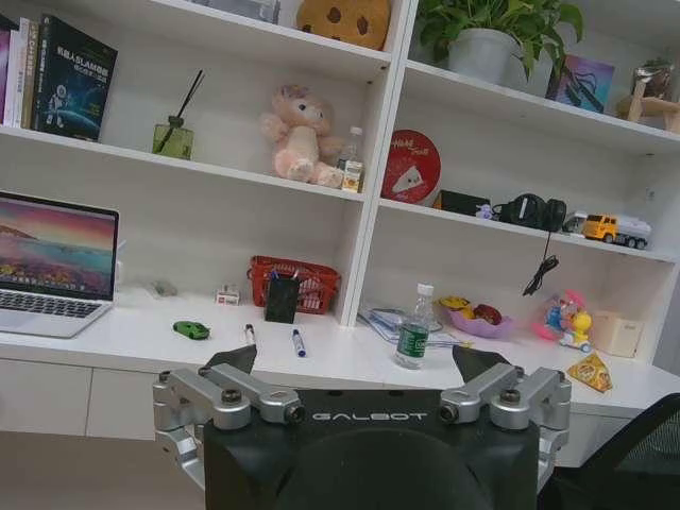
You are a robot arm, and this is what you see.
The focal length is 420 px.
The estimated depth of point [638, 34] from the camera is 46 in.
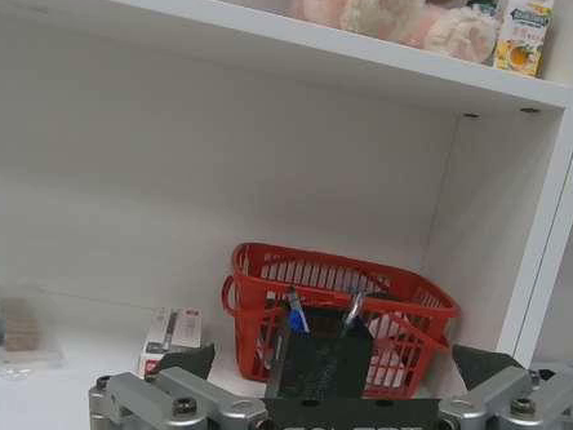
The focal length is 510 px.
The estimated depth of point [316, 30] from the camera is 15 in.
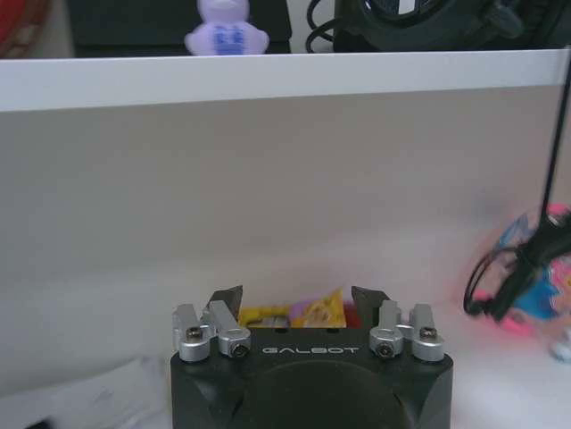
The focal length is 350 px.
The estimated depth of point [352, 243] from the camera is 18 in.
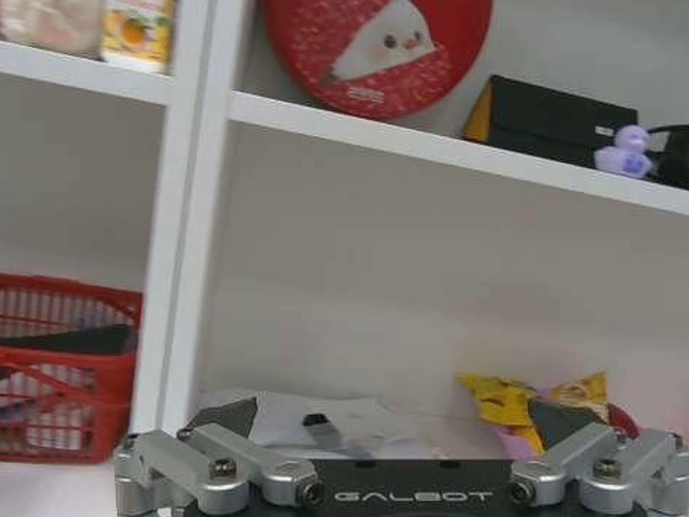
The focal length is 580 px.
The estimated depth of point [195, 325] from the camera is 15 in.
